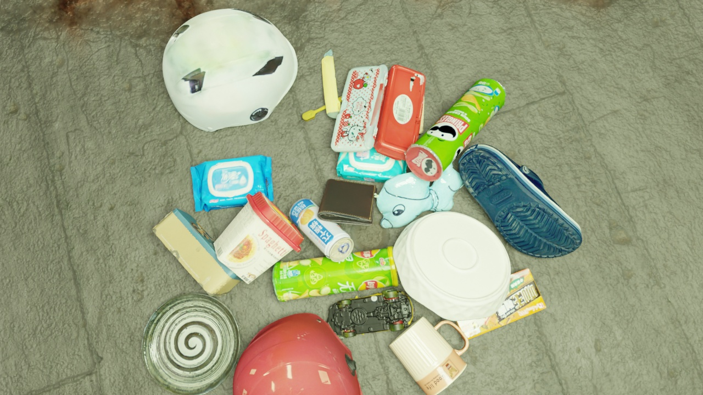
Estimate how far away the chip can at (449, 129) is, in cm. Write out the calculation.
Opposite edges: (413, 173), (501, 84)
Real span parallel to the image plane ≈ 21.8 cm
Span in pixels = sqrt((501 - 413)^2 + (173 - 84)^2) = 125 px
Focal length ≈ 500 px
Depth = focal length * real span / span in pixels = 500 * 21.8 / 125 = 87.2 cm
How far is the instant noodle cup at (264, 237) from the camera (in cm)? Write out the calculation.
Opposite edges: (282, 213), (230, 269)
Real span parallel to the image plane ≈ 13.5 cm
Span in pixels = sqrt((282 - 230)^2 + (269 - 213)^2) = 76 px
Depth = focal length * real span / span in pixels = 500 * 13.5 / 76 = 88.8 cm
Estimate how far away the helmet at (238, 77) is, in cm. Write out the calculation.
Opposite edges: (162, 68), (298, 68)
Real span parallel to the image plane ≈ 25.5 cm
Span in pixels = 298 - 162 = 136 px
Depth = focal length * real span / span in pixels = 500 * 25.5 / 136 = 93.8 cm
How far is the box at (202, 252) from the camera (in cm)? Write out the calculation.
Opposite edges: (165, 216), (231, 289)
Real span parallel to the image plane ≈ 17.7 cm
Span in pixels = sqrt((231 - 165)^2 + (289 - 216)^2) = 98 px
Depth = focal length * real span / span in pixels = 500 * 17.7 / 98 = 90.3 cm
